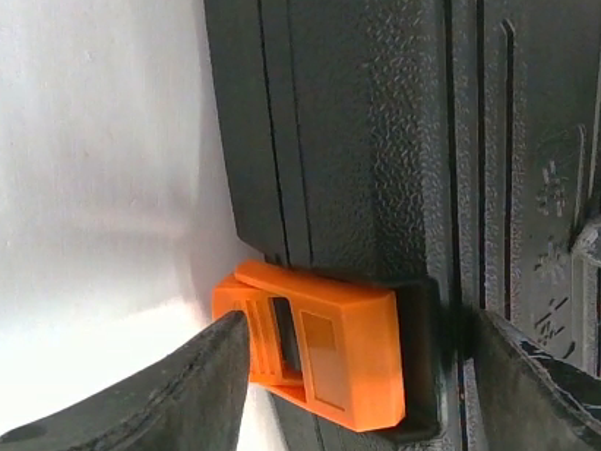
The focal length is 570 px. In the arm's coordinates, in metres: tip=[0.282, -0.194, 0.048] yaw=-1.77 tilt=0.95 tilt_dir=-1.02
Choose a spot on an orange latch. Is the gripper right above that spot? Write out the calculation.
Orange latch: pixel (350, 378)
Spot straight below the gripper: (360, 325)
Gap right in the picture ≈ -0.016 m
Gap up in the picture ≈ -0.004 m
Picture right, in the arm's axes = (cos(yaw), sin(yaw)) = (cos(-1.77), sin(-1.77)) = (-0.198, -0.980)
Picture up, in the arm's axes = (-sin(yaw), cos(yaw)) = (0.980, -0.198)
Move = gap right × picture right + gap up × picture up = -0.016 × (-0.198, -0.980) + (-0.004) × (0.980, -0.198) = (-0.001, 0.016) m
New position = tip + move = (0.282, -0.194) + (-0.001, 0.016) = (0.281, -0.178) m
Length of the move = √((-0.001)² + 0.016²) = 0.016 m
Lined up (within 0.02 m)? 0.016 < 0.02, so yes
